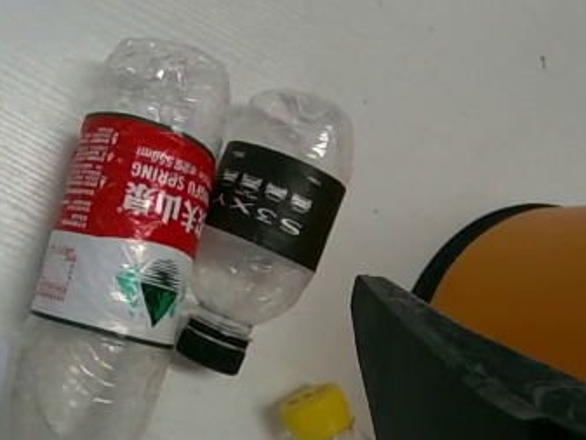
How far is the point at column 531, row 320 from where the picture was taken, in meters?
0.329 meters.

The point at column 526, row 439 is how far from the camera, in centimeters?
7.7 centimeters.

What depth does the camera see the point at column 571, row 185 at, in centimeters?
46.7 centimeters.

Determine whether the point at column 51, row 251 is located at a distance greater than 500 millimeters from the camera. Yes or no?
No.

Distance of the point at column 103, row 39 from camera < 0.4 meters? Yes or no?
Yes.

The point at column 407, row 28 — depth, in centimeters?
41.5 centimeters.

